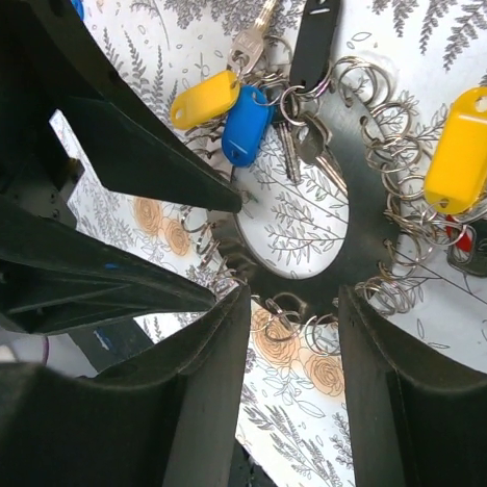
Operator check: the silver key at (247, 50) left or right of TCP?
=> For the silver key at (247, 50), it's left.
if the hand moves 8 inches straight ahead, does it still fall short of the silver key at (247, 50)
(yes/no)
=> No
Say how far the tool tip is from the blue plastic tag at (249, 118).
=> My estimate: 11.0 centimetres.
